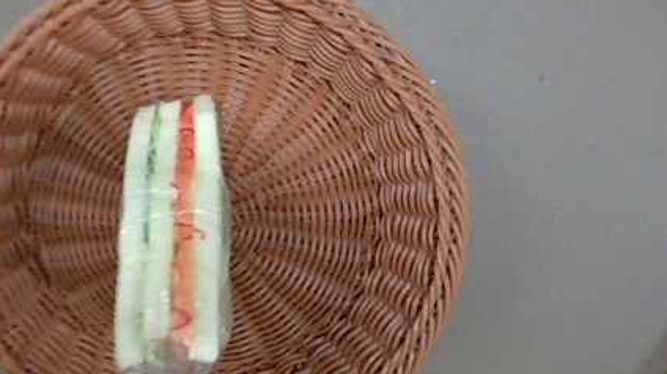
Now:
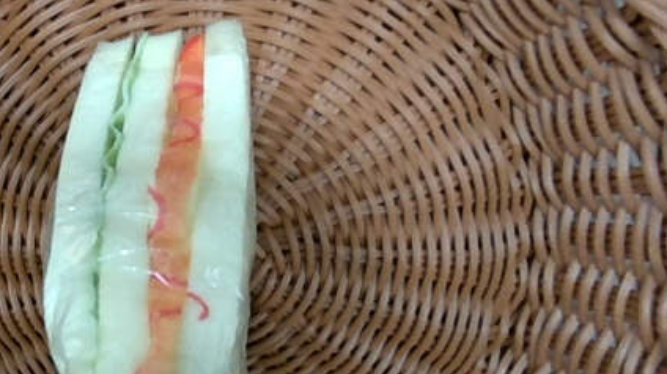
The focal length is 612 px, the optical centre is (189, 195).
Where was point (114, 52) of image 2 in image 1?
[146, 112]
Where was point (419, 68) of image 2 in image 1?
[308, 112]
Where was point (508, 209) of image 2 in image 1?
[365, 187]
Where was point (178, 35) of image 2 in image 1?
[179, 102]
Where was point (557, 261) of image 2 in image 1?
[391, 215]
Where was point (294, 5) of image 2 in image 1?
[239, 82]
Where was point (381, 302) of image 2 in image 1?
[296, 242]
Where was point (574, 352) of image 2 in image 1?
[400, 263]
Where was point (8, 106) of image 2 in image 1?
[82, 140]
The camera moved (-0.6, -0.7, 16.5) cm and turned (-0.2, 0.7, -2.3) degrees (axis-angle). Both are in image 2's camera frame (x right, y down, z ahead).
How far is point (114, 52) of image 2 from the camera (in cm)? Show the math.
Same point in image 1: (146, 112)
Lens distortion: small
Corrected for the turn = (146, 112) rotated by (0.2, -0.7, 2.3) degrees = (142, 108)
Disparity in y = 108 - 52 = 56 px
Pixels from centre = 108 - 195 = -87 px
Depth = (focal length * move down - pixels from centre * move ahead) / disparity = (612 * (-0.7) - (-87) * 16.5) / 56 = (-428.4 - (-1435.5)) / 56 = 1007.1 / 56 = 18.0 cm
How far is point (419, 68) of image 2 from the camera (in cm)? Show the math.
Same point in image 1: (308, 112)
Lens distortion: small
Corrected for the turn = (308, 112) rotated by (0.2, -0.7, 2.3) degrees = (304, 115)
Disparity in x = 304 - 419 = -115 px
Pixels from centre = 304 - 189 = 115 px
Depth = (focal length * move right - pixels from centre * move ahead) / disparity = (612 * (-0.6) - 115 * 16.5) / (-115) = (-367.2 - 1897.5) / (-115) = -2264.7 / (-115) = 19.7 cm
